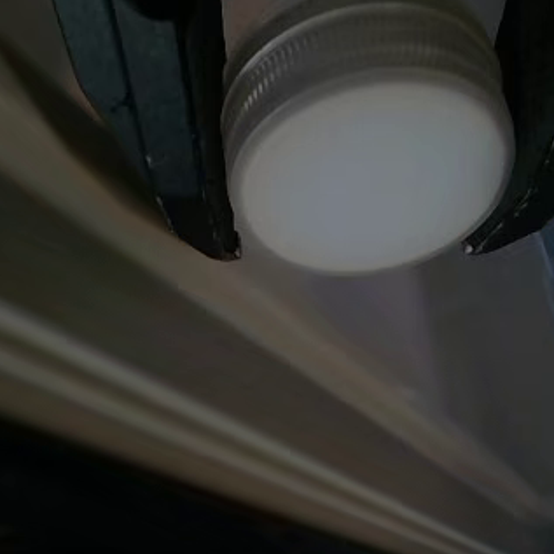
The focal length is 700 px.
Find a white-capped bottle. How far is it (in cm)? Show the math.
Position in the image: (362, 168)
Opposite edges: (226, 84), (498, 84)
Apparent size = 498 - 226 = 272 px
True size ≈ 3.2 cm
Depth = focal length * true size / apparent size = 700 * 3.2 / 272 = 8.2 cm
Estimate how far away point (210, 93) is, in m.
0.078
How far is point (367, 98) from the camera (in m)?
0.076
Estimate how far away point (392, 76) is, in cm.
7.5
